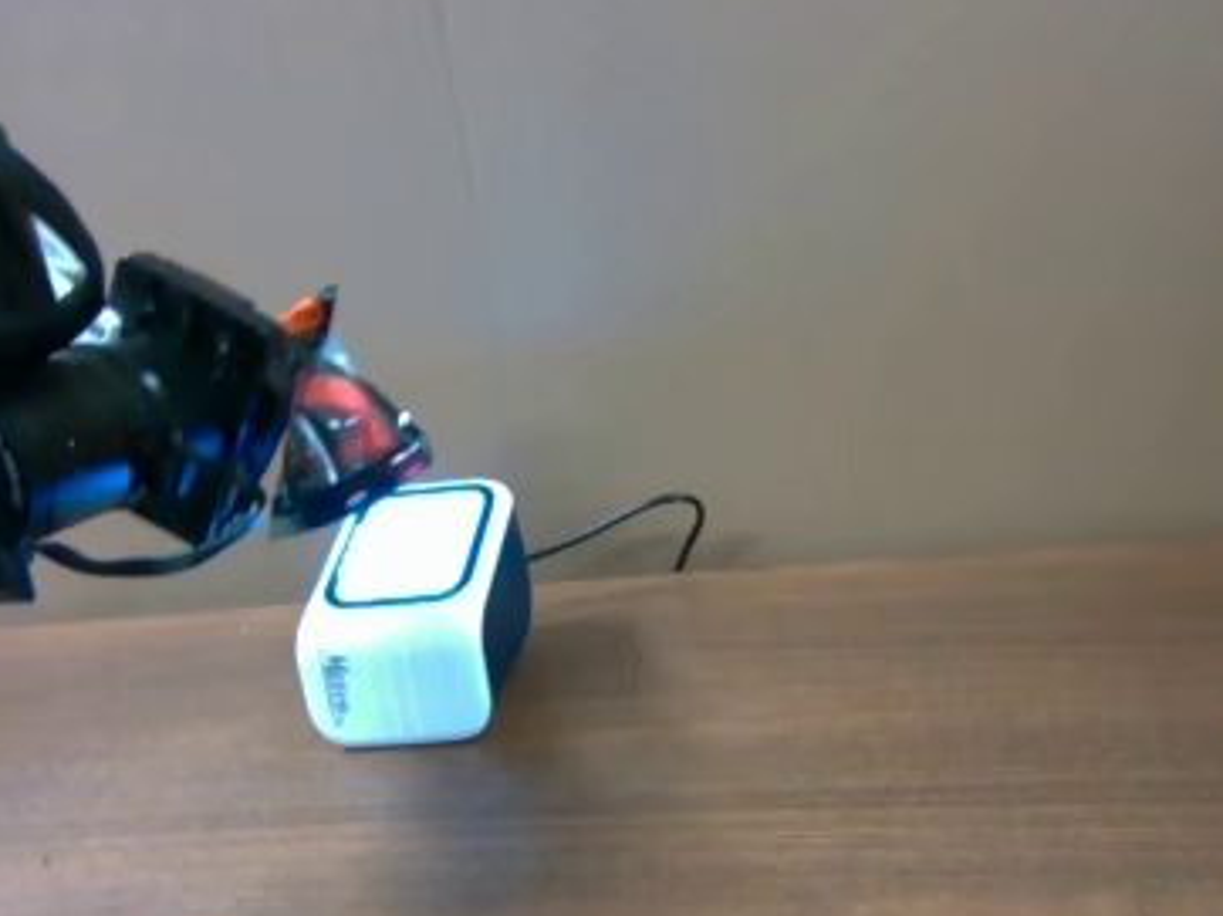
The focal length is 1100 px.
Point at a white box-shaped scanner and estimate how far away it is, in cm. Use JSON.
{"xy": [413, 630], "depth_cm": 48.7}
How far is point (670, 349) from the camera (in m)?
0.611
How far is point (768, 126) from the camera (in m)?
0.557
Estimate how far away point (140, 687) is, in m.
0.602
